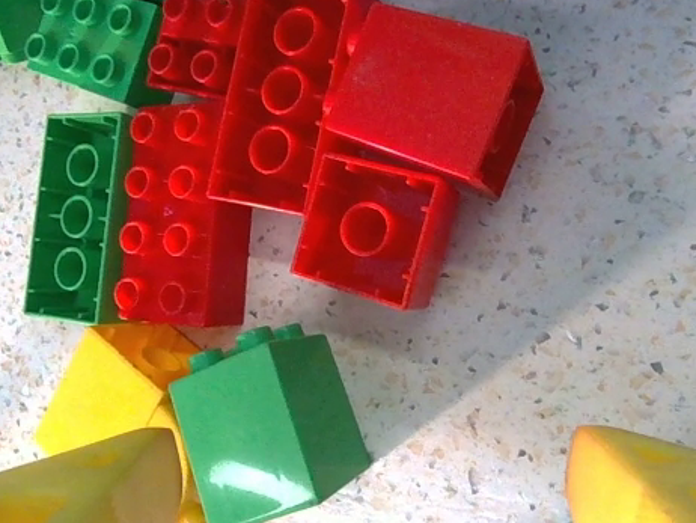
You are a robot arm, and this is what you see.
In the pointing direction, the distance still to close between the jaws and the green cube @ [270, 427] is 1.4 inches.
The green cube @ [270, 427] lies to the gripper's left.
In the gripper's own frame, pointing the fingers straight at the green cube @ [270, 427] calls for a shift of 0.9 inches left and 1.1 inches down.
